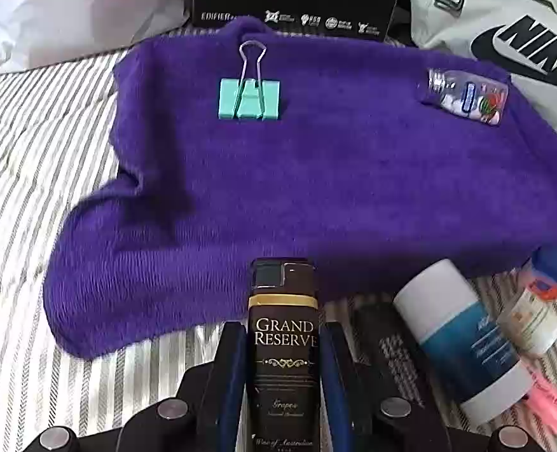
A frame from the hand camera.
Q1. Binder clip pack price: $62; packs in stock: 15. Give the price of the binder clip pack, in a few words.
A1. $62

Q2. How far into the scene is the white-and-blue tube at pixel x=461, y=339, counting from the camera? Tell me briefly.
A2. 15.1 cm.

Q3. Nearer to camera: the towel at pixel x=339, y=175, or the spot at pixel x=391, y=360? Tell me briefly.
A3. The spot at pixel x=391, y=360, I think.

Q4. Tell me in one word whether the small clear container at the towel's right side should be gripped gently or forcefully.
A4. gently

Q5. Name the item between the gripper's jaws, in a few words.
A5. a dark Grand Reserve lighter

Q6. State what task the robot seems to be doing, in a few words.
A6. moving small items on or off a towel

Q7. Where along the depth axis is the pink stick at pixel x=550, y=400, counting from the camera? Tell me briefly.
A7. I'd say 15.0 cm.

